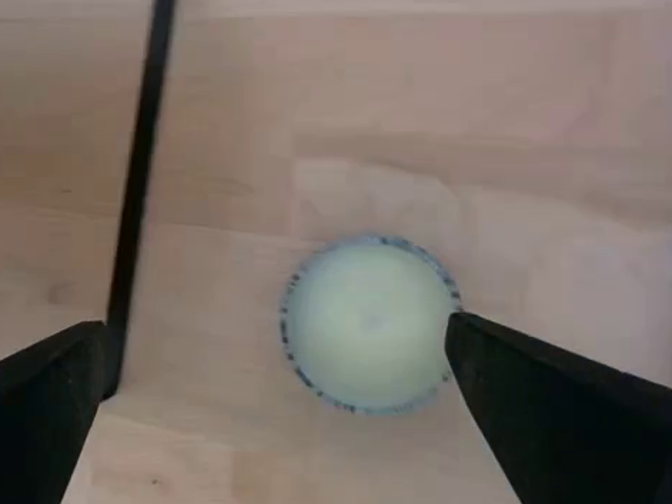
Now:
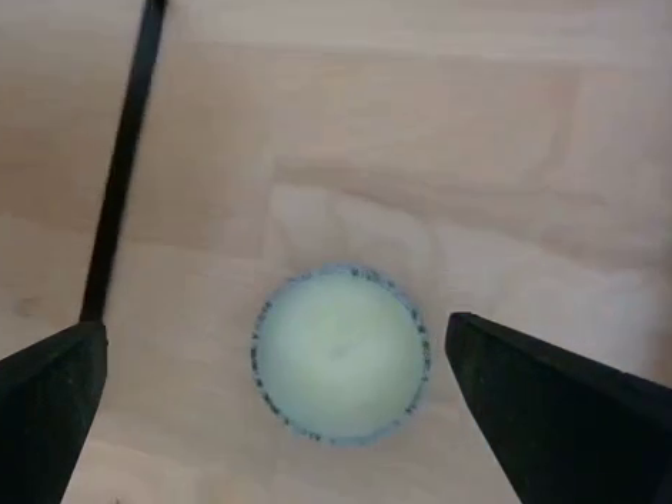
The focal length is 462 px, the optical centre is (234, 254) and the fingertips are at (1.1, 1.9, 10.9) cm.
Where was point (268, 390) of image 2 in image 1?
[300, 363]
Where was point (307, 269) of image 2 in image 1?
[334, 240]
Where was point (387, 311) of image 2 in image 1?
[418, 280]
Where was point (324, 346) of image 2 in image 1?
[355, 318]
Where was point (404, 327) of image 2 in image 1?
[437, 295]
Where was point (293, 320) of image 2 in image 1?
[322, 293]
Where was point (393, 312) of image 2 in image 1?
[425, 280]
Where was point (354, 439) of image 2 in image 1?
[389, 408]
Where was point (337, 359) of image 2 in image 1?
[369, 330]
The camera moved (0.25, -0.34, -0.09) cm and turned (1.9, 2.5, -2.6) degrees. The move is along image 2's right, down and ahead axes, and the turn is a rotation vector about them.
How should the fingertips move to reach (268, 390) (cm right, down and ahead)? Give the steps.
Match in image 1: (300, 363)
Lens distortion: small
Without the rotation = (300, 363) rotated by (-1.9, -2.5, 2.6) degrees = (275, 381)
Parallax in y = 381 - 390 = -9 px, too small to triangulate
Depth: about 16.2 cm
Right of the camera = (x - centre x) * depth / focal length = (268 - 234) * 16.2 / 462 = 1.2 cm
Down from the camera = (y - centre y) * depth / focal length = (390 - 254) * 16.2 / 462 = 4.8 cm
Offset = (right, down, depth) - fingertips = (1.2, 4.8, 16.2) - (1.1, 1.9, 10.9) = (0.1, 2.9, 5.3) cm
Between the fingers? no
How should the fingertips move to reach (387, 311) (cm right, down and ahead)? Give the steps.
Match in image 1: (418, 280)
Lens distortion: small
Without the rotation = (418, 280) rotated by (-1.9, -2.5, 2.6) degrees = (394, 303)
Parallax in y = 303 - 311 = -8 px, too small to triangulate
Depth: about 15.7 cm
Right of the camera = (x - centre x) * depth / focal length = (387 - 234) * 15.7 / 462 = 5.2 cm
Down from the camera = (y - centre y) * depth / focal length = (311 - 254) * 15.7 / 462 = 1.9 cm
Offset = (right, down, depth) - fingertips = (5.2, 1.9, 15.7) - (1.1, 1.9, 10.9) = (4.1, 0.0, 4.8) cm
Between the fingers? no
